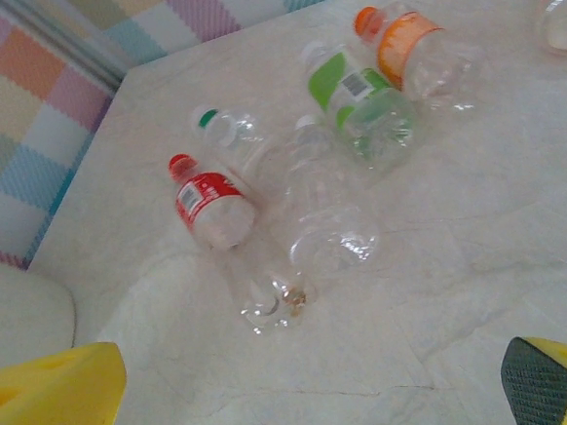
What left-right and up-down translation of the end effector aligns it with the orange label near (412, 26), leaving depth alone?
1) 8.1cm right and 7.4cm down
2) 8.1cm left and 7.4cm down
3) 8.1cm left and 7.4cm up
4) 8.1cm right and 7.4cm up
Answer:
4)
Before grasping the red label near (207, 187), does the gripper need to go left?
1) No
2) Yes
Answer:
2)
how far ahead along the gripper direction is the orange label near (412, 26)
1) 14.7cm
2) 27.0cm
Answer:
2)
Quick one: depth of the red label near (207, 187)?
1) 34.8cm
2) 57.5cm
3) 157.3cm
4) 95.1cm
Answer:
1)
